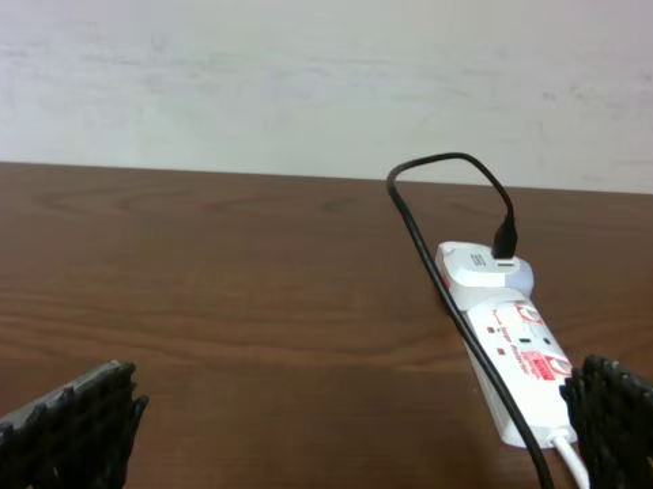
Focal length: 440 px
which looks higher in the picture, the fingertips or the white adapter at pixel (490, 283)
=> The white adapter at pixel (490, 283)
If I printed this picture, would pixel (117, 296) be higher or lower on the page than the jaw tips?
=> Higher
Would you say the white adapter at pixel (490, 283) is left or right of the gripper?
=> Right
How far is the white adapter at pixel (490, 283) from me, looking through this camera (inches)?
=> 13.6 inches
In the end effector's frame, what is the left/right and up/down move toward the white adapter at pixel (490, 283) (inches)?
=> Right 4.5 inches, down 4.0 inches
